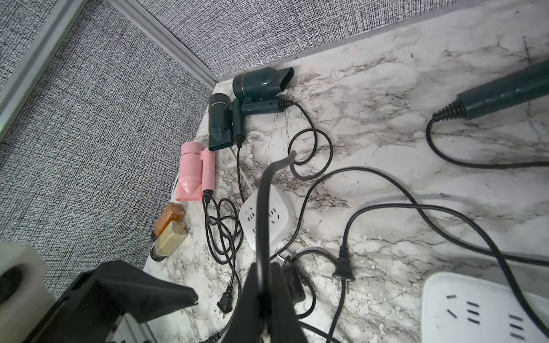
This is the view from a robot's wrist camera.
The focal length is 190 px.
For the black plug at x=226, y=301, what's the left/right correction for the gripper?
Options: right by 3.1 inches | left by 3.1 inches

left by 3.1 inches

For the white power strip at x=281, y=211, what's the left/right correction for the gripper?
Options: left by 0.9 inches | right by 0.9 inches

right by 0.9 inches

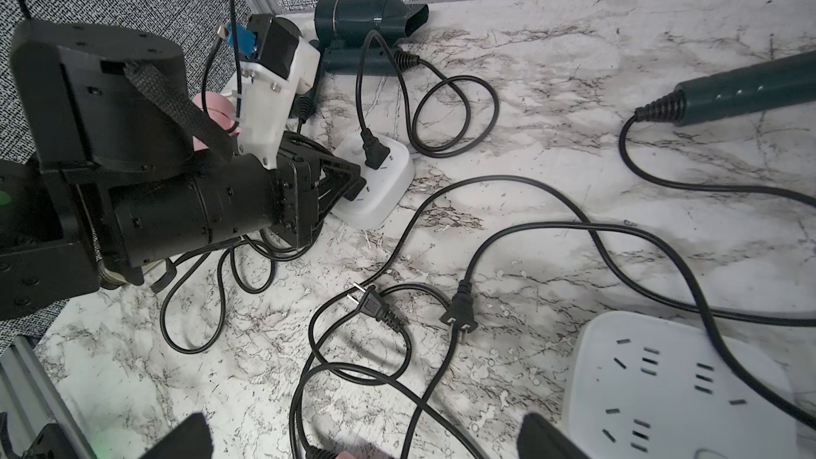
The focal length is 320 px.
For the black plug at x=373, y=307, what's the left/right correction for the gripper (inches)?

Right by 0.2 inches.

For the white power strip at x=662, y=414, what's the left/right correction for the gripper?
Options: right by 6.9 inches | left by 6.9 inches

right by 6.9 inches

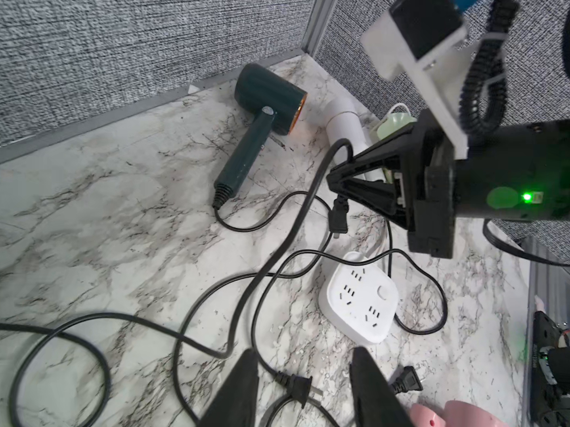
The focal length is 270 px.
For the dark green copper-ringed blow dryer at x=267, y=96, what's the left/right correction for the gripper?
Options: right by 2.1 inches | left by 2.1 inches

left by 2.1 inches

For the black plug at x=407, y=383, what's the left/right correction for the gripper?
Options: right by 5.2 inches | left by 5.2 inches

right by 5.2 inches

